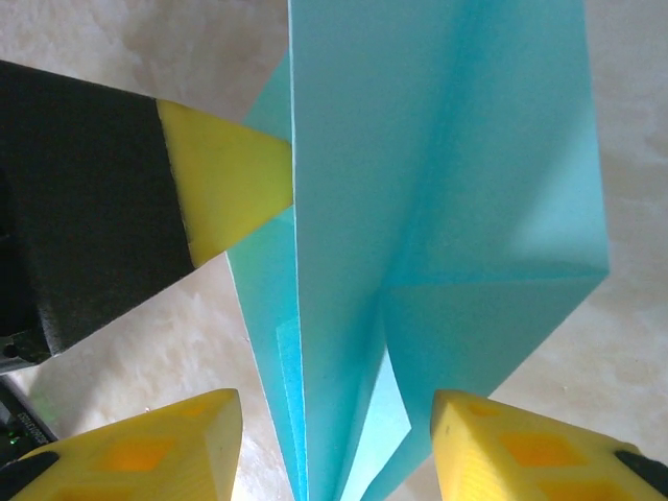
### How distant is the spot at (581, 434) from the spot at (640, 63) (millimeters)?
The distance is about 120 millimeters.

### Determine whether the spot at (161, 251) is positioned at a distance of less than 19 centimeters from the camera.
yes

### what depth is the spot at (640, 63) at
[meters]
Close to 0.127 meters.

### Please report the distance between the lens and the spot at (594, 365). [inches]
Roughly 5.4 inches.

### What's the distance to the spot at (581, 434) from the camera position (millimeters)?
69 millimeters or so.

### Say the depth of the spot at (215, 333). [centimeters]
I'd estimate 23.0 centimeters.

